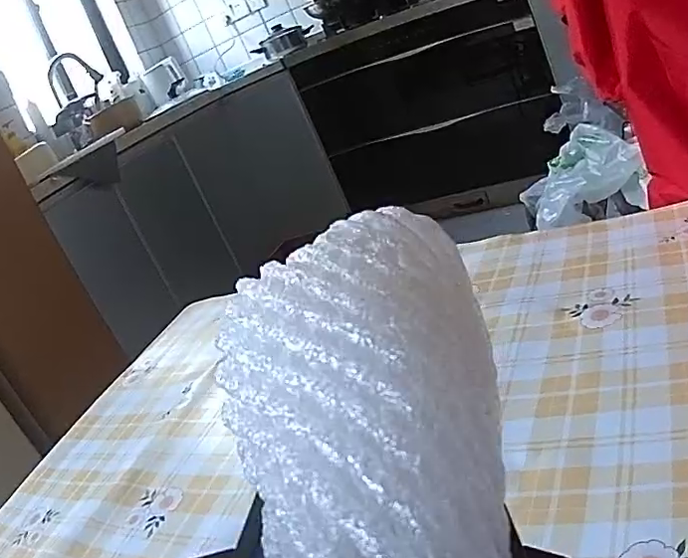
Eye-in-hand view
The surface at x=299, y=174 and the surface at x=266, y=26: distance?
Answer:
0.87 m.
Is the surface at x=364, y=401 nearer than 0.064 m to the camera or not? (yes/no)
Answer:
No.
The surface at x=306, y=346 vs the surface at x=266, y=26, which is nearer the lens?
Answer:
The surface at x=306, y=346.
I'd like the distance from the camera to the surface at x=323, y=114.
Answer:
2.27 m.
Depth reading at the surface at x=299, y=174?
Answer:
2.41 m.
